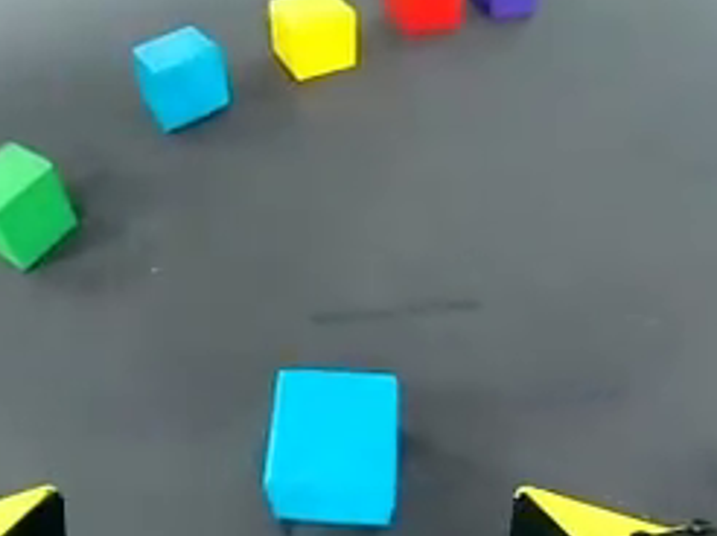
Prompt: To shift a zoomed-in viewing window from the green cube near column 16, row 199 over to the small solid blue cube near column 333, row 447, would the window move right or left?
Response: right

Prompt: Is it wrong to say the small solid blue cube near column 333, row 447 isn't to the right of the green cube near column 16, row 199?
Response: yes

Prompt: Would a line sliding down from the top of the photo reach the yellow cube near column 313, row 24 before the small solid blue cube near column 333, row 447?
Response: yes

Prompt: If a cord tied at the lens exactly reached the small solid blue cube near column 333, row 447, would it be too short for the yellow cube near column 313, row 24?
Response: yes

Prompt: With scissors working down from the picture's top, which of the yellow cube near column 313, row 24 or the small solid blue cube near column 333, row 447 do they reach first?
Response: the yellow cube

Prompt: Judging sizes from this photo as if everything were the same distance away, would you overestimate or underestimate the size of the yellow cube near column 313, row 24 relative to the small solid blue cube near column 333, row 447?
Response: underestimate

